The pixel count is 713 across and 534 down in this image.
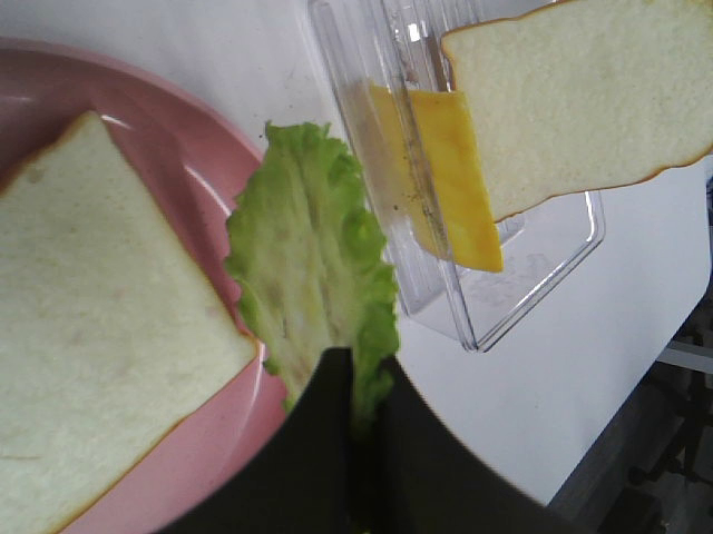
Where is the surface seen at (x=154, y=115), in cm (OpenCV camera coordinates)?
(-7.0, -4.5, 19.4)

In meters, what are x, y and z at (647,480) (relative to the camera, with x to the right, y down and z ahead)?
(1.114, 0.903, 2.107)

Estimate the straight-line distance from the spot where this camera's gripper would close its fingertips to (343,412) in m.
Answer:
0.031

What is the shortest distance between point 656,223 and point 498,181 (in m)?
0.277

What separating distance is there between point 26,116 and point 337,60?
5.41 inches

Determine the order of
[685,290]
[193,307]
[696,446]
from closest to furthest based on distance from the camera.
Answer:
1. [193,307]
2. [685,290]
3. [696,446]

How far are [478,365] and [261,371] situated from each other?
0.171 m

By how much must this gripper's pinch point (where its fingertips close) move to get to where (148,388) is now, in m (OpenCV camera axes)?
(-0.072, 0.019, 0.072)

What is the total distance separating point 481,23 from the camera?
28.3cm

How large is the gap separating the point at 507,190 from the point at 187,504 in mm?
221

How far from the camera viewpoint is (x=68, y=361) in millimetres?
176

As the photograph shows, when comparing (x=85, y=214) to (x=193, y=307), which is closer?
(x=85, y=214)

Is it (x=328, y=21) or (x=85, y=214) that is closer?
(x=85, y=214)

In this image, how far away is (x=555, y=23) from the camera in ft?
0.905

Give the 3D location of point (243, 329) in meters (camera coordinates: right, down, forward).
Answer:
(-0.044, 0.034, 0.217)

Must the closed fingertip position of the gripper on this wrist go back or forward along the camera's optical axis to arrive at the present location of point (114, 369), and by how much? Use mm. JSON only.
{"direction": "forward", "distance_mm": 64}

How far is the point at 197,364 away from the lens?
203 millimetres

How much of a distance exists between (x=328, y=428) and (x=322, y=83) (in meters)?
0.205

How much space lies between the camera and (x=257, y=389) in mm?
239

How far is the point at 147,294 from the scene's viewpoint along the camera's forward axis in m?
0.190

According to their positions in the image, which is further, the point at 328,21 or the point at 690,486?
the point at 690,486

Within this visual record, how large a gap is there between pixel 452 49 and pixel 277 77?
9.8cm

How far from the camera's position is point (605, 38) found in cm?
27.5

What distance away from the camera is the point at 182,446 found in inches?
8.76

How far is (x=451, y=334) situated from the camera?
0.913ft

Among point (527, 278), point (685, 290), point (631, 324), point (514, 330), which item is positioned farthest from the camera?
point (685, 290)

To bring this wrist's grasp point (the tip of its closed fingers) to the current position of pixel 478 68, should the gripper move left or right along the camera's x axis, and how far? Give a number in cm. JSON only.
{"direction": "right", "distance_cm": 6.5}
